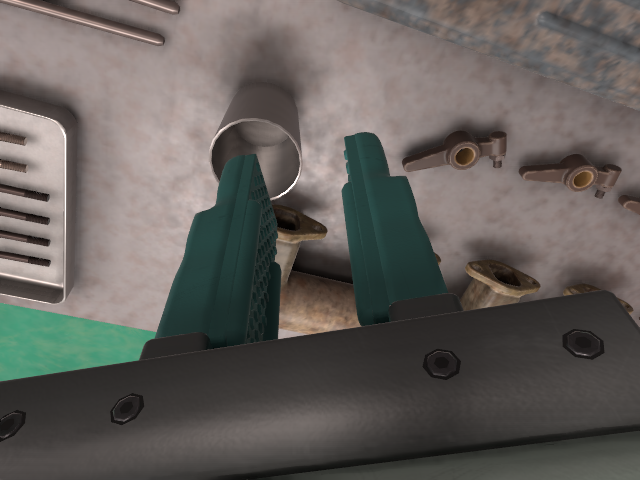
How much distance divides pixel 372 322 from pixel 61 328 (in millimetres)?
1873

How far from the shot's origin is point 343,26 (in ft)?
1.196

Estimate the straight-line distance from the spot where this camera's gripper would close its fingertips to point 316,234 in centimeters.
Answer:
28.6

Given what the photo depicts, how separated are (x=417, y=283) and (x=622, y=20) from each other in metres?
0.314

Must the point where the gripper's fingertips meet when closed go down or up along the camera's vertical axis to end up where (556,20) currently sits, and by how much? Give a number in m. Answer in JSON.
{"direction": "up", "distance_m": 0.120}

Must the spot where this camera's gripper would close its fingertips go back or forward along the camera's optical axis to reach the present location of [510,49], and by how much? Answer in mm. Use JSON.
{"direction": "forward", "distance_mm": 157}

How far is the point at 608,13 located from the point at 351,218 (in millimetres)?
293

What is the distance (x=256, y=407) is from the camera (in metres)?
0.061

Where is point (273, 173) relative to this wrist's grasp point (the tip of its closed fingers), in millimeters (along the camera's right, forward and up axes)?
(-35, 232, 36)

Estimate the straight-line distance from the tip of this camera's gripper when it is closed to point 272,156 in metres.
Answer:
0.263

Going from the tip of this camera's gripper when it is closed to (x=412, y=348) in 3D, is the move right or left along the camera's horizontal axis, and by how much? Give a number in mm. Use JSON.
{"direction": "right", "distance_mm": 16}

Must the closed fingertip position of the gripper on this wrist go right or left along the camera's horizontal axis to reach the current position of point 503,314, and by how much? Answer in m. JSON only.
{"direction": "right", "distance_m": 0.029}

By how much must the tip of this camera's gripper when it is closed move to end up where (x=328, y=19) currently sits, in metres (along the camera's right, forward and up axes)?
(0.010, 0.209, 0.151)

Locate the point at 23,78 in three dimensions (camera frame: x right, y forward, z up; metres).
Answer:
(-0.242, 0.382, 0.132)

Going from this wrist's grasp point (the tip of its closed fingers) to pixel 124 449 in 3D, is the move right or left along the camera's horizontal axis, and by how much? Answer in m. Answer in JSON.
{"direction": "left", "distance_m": 0.021}

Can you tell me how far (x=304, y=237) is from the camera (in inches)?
17.00

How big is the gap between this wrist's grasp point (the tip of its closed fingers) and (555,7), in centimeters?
24.3

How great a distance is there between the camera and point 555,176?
1.413 feet

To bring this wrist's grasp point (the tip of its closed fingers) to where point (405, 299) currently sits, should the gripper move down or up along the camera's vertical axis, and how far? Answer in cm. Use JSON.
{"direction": "down", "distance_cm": 2.9}

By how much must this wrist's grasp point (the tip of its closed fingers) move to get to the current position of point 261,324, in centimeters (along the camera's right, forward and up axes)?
(-1.0, -4.0, -3.9)
